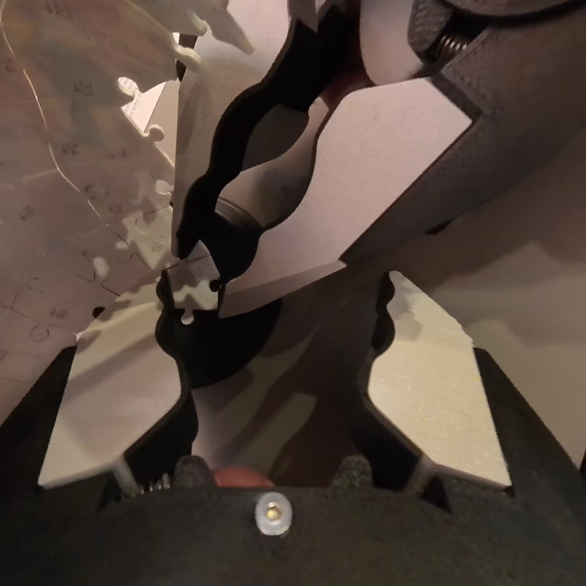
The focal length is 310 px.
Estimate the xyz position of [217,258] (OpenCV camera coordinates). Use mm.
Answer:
(-34, -15, 138)

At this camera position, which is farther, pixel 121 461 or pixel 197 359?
pixel 197 359

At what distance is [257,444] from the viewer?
5.32 inches

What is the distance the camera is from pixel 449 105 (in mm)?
64

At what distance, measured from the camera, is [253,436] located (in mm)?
136

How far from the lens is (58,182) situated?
8.9 centimetres

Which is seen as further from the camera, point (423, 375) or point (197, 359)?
point (197, 359)

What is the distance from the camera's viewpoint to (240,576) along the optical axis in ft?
0.137

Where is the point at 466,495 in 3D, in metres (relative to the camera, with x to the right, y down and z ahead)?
(0.030, 0.036, 0.056)

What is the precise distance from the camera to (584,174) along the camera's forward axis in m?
0.151

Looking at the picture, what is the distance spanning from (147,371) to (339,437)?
3.67 inches

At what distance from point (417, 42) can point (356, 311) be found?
98 millimetres

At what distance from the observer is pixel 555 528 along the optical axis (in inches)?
2.07

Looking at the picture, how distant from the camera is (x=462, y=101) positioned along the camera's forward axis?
0.063 meters

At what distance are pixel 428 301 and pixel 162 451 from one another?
8.9cm

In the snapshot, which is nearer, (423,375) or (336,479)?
(336,479)

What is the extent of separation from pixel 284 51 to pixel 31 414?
102 millimetres

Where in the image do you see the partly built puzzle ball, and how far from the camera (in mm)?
(37,151), 80 mm
